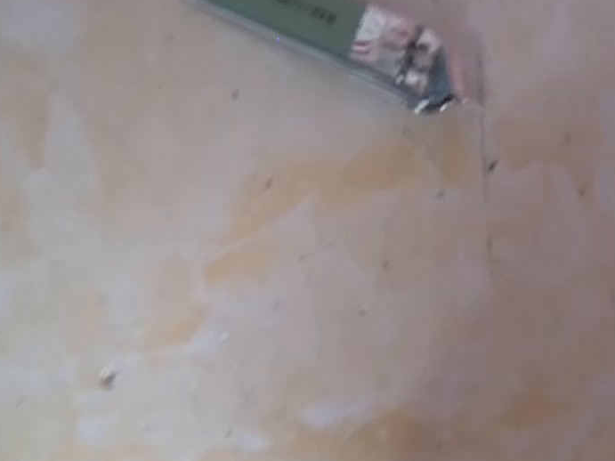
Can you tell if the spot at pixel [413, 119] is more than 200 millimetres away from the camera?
nope
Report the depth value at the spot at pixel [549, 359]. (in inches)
4.6 inches
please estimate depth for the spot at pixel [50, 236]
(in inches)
5.5 inches
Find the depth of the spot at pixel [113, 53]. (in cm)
13.8 centimetres
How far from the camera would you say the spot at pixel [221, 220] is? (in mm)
132 millimetres
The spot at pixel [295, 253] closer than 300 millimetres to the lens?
yep
